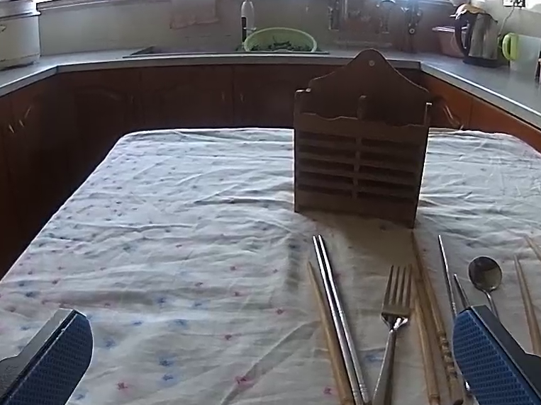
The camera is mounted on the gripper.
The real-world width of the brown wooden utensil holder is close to fourteen centimetres.
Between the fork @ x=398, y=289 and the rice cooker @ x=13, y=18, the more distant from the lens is the rice cooker.
